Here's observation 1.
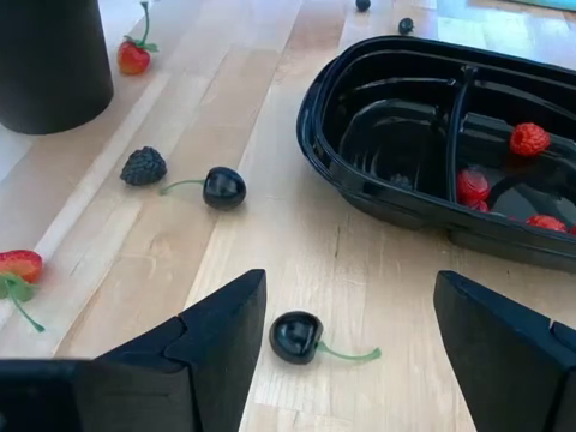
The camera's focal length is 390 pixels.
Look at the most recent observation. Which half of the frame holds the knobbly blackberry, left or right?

left

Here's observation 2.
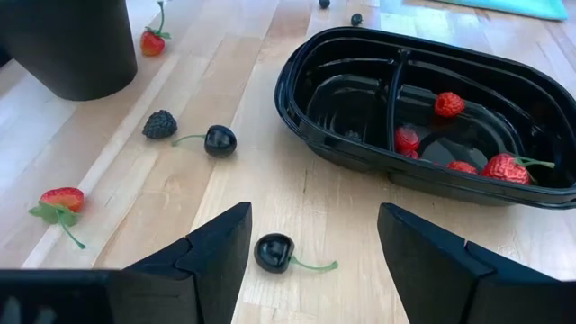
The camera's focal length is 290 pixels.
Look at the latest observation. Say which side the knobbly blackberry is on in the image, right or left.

left

